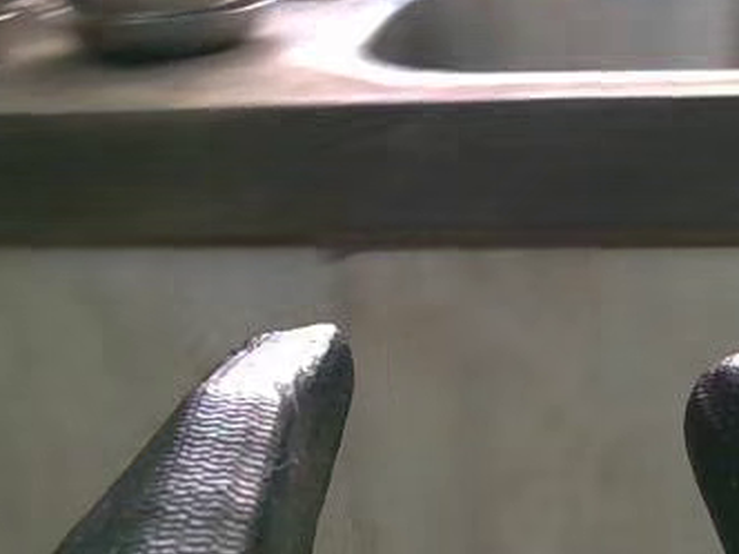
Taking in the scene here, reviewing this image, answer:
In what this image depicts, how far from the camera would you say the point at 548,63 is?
922mm

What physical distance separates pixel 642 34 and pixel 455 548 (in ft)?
1.834

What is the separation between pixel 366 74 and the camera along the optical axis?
1.751 ft

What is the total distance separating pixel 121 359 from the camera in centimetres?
60.6

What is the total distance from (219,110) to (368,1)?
37.5 cm

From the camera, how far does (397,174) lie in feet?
1.598

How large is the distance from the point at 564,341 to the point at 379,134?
0.558 feet

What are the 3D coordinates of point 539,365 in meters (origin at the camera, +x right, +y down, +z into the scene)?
(0.104, 0.054, 0.547)

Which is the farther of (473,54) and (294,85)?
(473,54)

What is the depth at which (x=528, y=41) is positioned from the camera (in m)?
0.912

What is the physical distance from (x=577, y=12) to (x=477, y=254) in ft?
1.596

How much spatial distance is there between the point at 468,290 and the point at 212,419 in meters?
0.460

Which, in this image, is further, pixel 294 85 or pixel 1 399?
pixel 1 399

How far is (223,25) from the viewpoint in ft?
2.080

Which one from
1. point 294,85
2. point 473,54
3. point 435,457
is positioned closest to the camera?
point 294,85

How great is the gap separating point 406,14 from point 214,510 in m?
0.782

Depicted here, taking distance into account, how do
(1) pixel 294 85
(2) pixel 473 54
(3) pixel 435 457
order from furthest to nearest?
(2) pixel 473 54 → (3) pixel 435 457 → (1) pixel 294 85

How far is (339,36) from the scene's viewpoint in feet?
2.191

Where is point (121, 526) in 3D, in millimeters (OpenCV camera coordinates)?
(-17, 18, 66)

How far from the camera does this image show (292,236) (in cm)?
52.0

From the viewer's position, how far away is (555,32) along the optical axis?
91.0 cm

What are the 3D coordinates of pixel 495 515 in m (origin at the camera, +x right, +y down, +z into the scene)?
(0.086, 0.162, 0.610)

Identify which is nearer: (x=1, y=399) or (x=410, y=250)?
(x=410, y=250)
